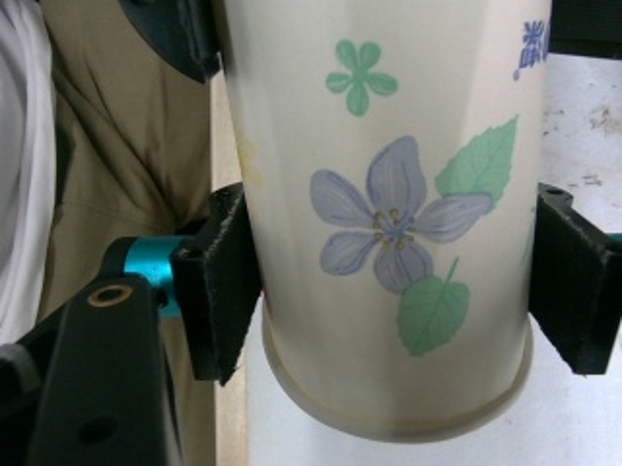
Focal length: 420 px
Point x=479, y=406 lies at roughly 0.09 meters from the camera.
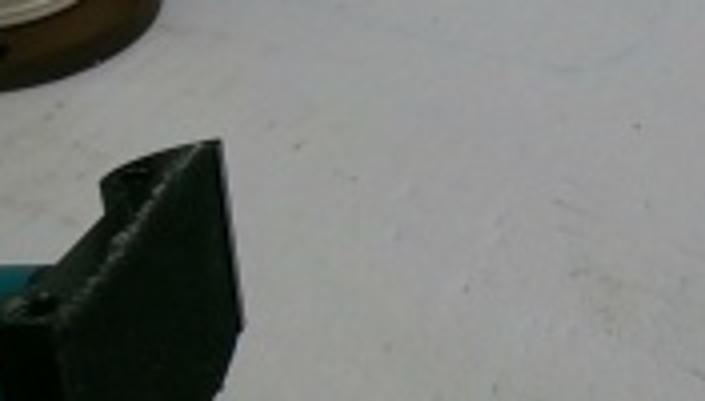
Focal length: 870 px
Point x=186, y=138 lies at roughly 0.29 meters from the camera.
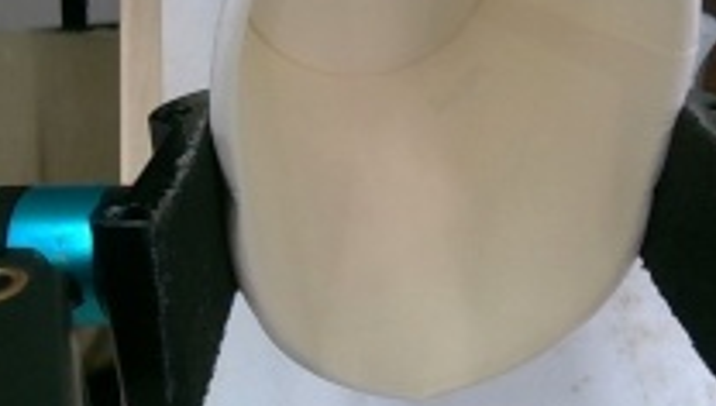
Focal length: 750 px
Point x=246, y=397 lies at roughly 0.22 meters from the camera.
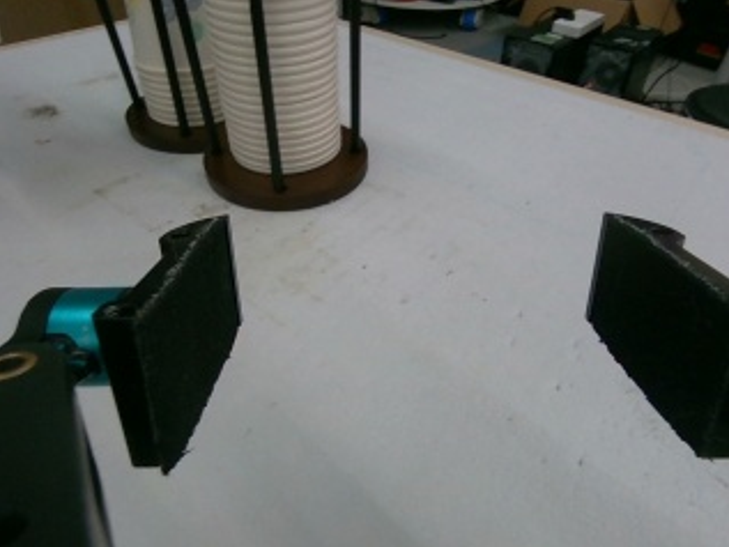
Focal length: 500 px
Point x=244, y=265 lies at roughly 0.26 meters from the camera.
